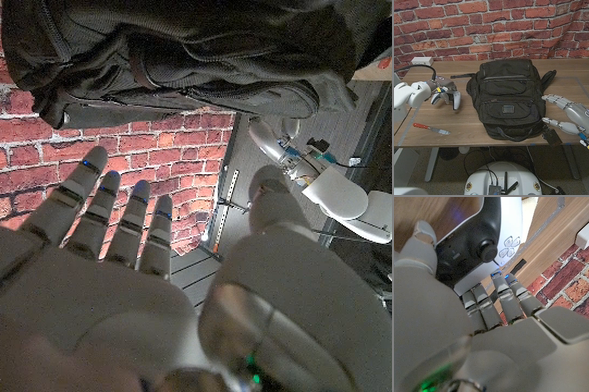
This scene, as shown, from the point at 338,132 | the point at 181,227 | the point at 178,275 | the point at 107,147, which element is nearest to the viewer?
the point at 107,147

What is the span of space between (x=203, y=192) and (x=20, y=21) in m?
1.167

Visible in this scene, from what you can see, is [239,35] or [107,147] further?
[107,147]

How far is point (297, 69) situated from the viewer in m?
0.210

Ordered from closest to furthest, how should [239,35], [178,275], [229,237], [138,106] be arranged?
[239,35], [138,106], [178,275], [229,237]

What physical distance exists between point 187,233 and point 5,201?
91.6 cm

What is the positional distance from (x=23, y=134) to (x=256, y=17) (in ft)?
2.310

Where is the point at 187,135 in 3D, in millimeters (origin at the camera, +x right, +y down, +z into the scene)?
(-48, -258, 1143)

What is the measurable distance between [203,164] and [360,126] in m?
1.334

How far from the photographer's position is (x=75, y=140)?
747mm

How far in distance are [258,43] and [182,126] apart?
974 millimetres

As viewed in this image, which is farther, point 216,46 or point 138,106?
point 138,106

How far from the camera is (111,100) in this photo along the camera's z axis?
1.036 ft

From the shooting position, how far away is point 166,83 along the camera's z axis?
0.703 ft

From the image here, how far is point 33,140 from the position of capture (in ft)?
2.111

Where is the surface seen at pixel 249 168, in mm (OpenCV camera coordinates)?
(494, -247, 2517)

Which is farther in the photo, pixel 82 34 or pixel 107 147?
pixel 107 147

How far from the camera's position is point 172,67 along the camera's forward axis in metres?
0.200

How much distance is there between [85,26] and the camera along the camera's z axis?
0.190m

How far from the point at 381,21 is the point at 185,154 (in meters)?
0.961

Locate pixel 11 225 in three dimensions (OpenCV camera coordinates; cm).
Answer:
(-57.9, 8.6, 66.4)

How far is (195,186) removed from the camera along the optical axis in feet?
4.255

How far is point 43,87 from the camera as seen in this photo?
1.010ft
